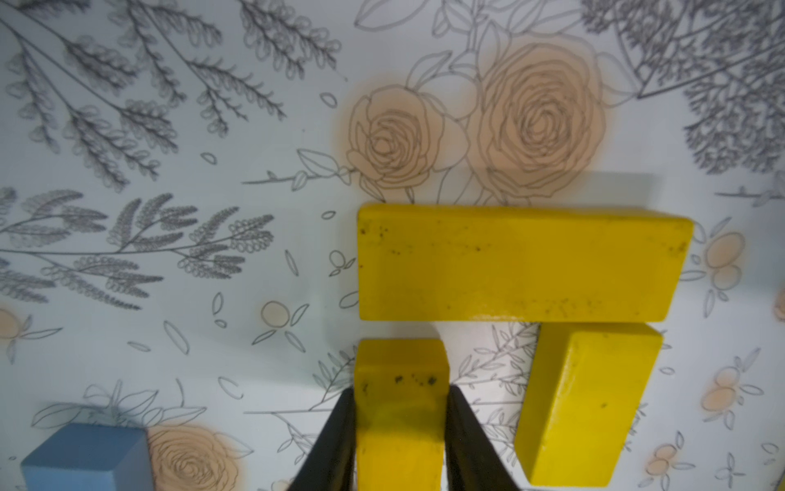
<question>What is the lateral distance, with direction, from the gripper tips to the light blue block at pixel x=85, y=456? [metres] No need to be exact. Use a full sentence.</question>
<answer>To be in line with the light blue block at pixel x=85, y=456, the fingertips should slide 0.11 m left.</answer>
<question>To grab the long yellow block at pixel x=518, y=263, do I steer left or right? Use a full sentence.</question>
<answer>To grasp the long yellow block at pixel x=518, y=263, the jaws have to slide right.</answer>
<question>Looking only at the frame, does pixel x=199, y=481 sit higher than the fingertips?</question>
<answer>No.</answer>
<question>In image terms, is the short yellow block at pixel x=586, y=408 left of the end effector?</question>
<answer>no</answer>
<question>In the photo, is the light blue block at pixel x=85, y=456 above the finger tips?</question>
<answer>No.</answer>
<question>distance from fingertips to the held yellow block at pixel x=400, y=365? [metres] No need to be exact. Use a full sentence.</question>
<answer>From the end effector fingertips to the held yellow block at pixel x=400, y=365 it is 0.02 m.</answer>
